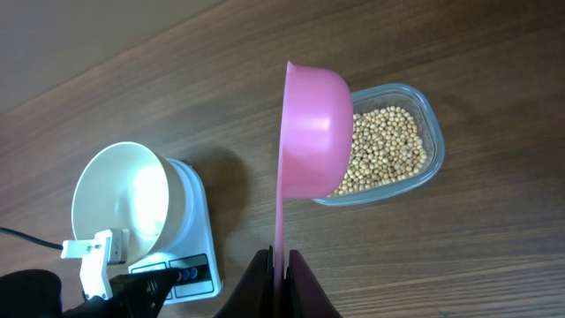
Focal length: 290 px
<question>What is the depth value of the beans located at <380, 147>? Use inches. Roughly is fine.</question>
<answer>Roughly 13 inches from the viewpoint.</answer>
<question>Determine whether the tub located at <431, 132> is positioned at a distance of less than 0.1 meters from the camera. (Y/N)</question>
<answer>N</answer>
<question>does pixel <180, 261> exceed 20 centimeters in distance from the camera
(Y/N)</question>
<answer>Y</answer>
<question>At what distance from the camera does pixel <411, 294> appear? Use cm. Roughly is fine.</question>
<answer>Roughly 33 centimeters.</answer>
